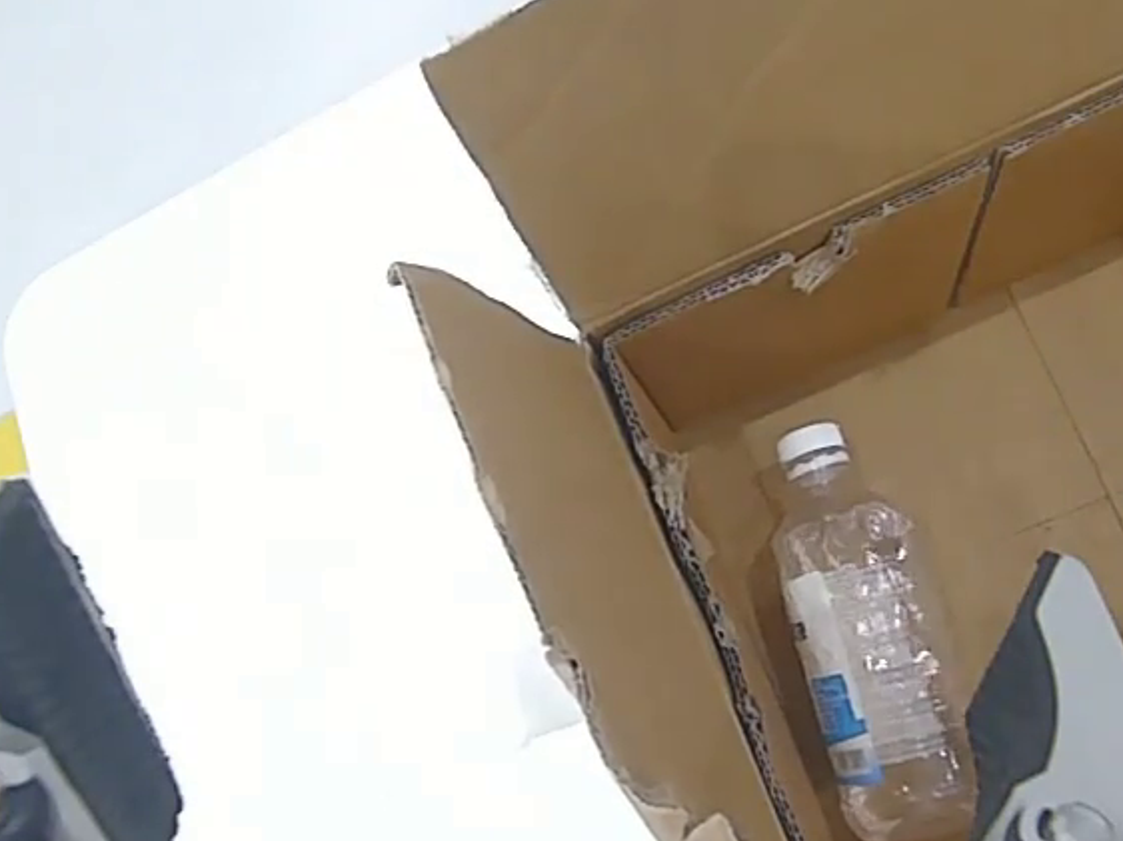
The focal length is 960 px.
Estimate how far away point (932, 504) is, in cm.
45.4
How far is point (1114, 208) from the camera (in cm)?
41.5
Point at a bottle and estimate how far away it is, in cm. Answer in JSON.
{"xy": [862, 606], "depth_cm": 41.3}
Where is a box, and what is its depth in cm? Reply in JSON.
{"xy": [1074, 136], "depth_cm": 34.1}
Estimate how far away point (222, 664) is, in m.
0.549
